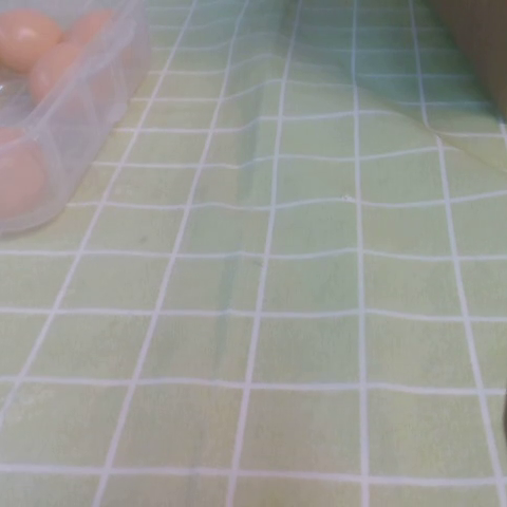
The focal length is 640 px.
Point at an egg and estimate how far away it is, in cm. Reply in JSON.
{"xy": [13, 171], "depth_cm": 31.1}
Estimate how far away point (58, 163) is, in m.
0.334
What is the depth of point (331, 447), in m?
0.242
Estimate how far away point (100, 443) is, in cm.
24.7
